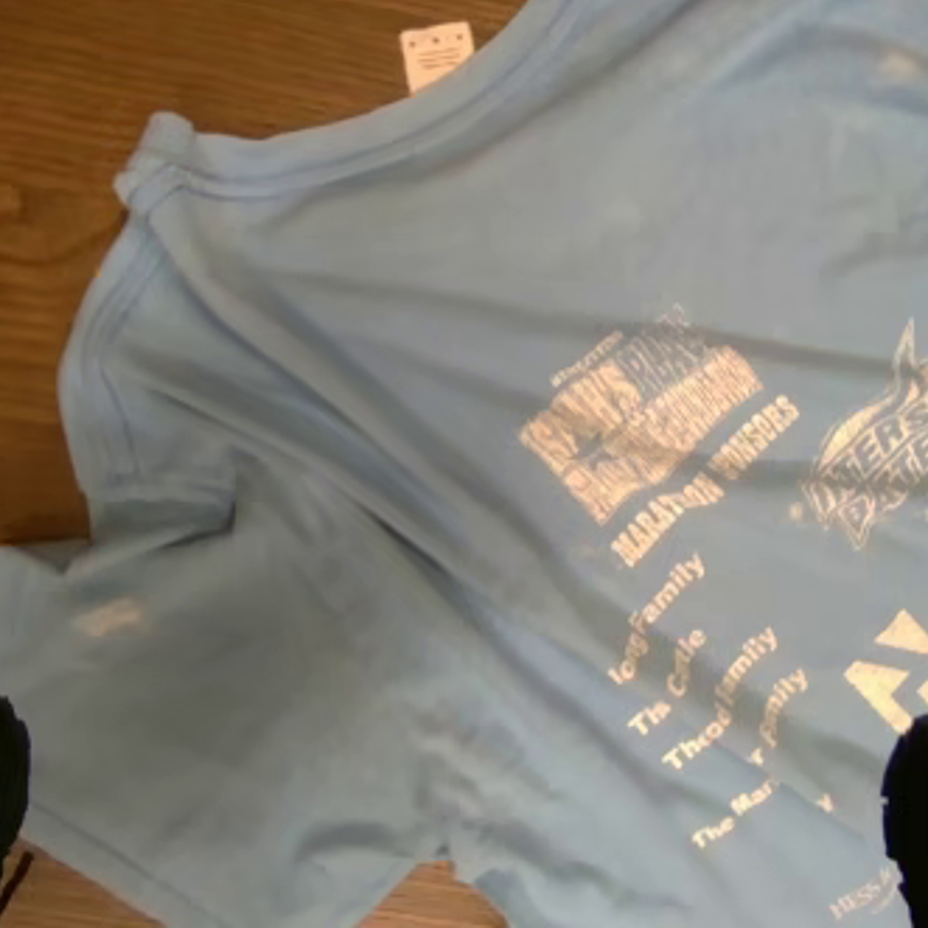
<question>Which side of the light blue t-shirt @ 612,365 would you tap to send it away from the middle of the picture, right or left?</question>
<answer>left</answer>
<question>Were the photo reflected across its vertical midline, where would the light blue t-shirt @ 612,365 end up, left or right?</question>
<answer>left</answer>
